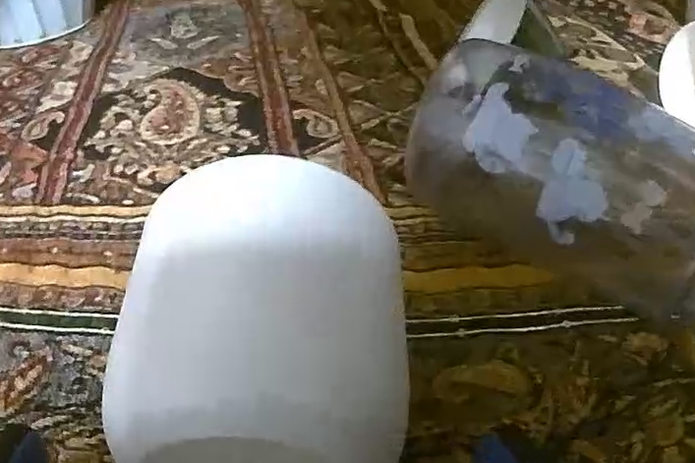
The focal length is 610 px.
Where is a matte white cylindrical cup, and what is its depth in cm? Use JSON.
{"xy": [261, 347], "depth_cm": 10.5}
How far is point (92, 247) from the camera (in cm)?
21.8
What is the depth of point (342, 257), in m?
0.123
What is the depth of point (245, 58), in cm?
34.9
